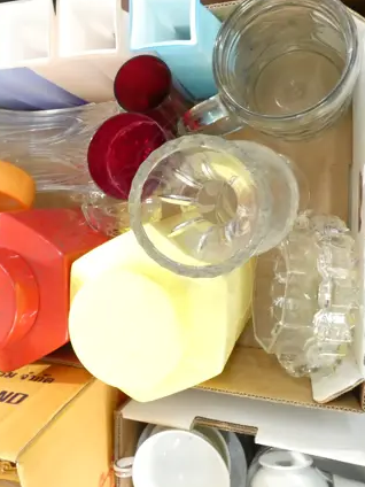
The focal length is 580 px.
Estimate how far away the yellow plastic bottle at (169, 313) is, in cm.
48.3
